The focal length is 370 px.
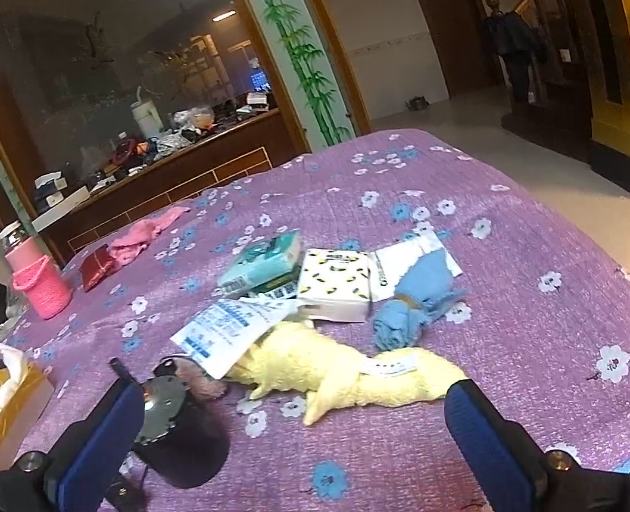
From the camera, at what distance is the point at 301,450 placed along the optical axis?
191mm

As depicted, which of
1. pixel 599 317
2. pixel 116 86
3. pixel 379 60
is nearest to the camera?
pixel 599 317

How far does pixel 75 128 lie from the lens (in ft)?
4.388

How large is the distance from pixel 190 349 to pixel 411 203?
275 mm

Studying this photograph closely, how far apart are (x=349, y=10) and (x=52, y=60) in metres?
3.642

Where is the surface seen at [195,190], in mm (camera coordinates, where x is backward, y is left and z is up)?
(-1308, 446, 248)

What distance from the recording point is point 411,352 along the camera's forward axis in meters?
0.207

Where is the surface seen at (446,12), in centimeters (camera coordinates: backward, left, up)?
(-371.0, -170.6, 311.2)

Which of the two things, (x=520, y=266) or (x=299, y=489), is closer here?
(x=299, y=489)

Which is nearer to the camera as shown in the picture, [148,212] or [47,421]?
[47,421]

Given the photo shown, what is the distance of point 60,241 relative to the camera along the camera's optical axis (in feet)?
4.550

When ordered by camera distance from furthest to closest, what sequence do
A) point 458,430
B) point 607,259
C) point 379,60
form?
point 379,60
point 607,259
point 458,430

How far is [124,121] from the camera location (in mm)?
1353

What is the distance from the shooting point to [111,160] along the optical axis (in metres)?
1.408

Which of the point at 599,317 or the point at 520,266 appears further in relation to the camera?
the point at 520,266

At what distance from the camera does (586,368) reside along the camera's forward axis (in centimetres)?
16.2

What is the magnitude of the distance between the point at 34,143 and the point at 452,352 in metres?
1.925

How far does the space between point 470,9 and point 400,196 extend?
4935 mm

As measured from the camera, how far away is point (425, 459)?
0.529 ft

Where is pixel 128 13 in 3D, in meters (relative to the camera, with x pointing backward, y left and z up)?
(-1.120, 0.741, 1.017)

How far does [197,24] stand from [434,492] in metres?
1.556

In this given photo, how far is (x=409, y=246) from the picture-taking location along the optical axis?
0.335 meters

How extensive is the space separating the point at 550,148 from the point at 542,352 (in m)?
2.723
